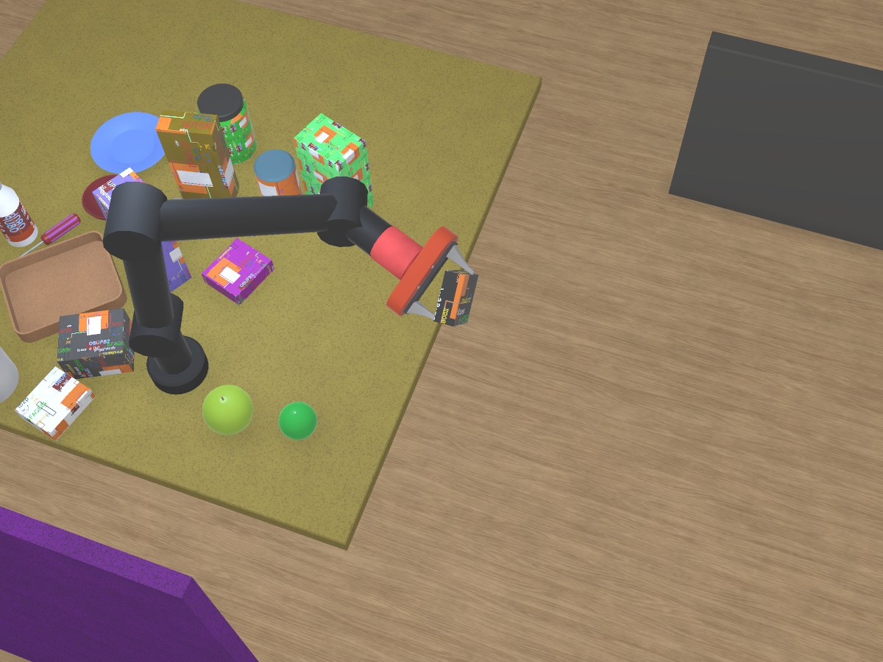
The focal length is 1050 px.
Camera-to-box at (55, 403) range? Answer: 1.57 m
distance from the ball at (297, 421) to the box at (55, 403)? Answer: 0.37 m
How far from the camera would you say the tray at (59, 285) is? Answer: 1.71 m
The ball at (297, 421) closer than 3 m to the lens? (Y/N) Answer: Y
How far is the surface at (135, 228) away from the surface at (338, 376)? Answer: 0.46 m
